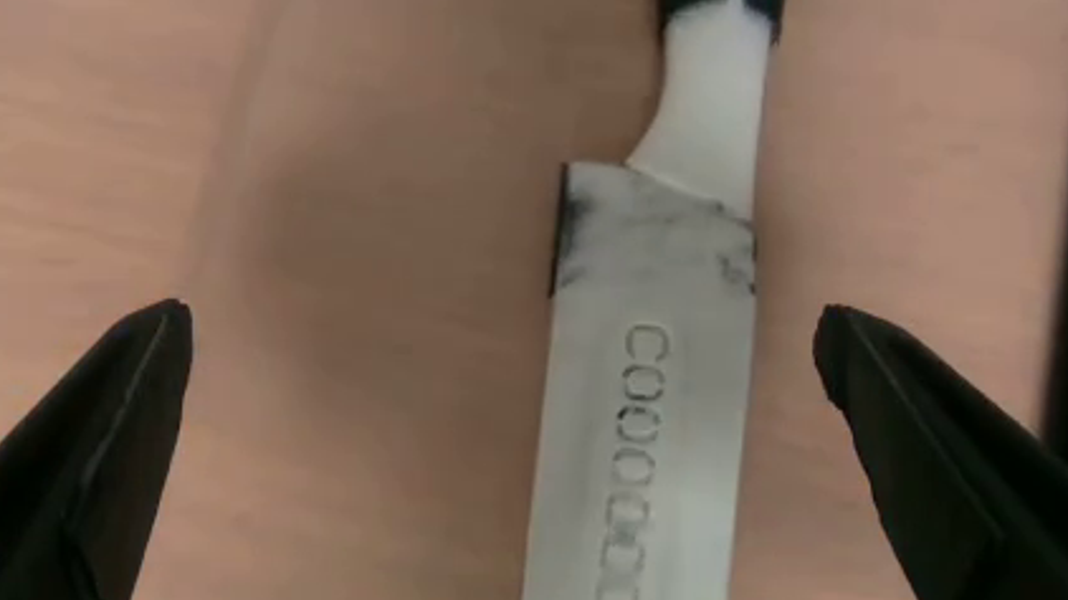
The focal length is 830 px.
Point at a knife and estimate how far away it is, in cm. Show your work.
Position in the image: (636, 489)
Opposite edges: (552, 330), (751, 349)
Apparent size = sqrt((751 - 552)^2 + (349 - 330)^2) = 200 px
Real size ≈ 4.8 cm
Depth = focal length * real size / apparent size = 830 * 4.8 / 200 = 19.9 cm
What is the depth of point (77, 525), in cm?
8.9
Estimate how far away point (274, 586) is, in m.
0.192
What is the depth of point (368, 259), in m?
0.208
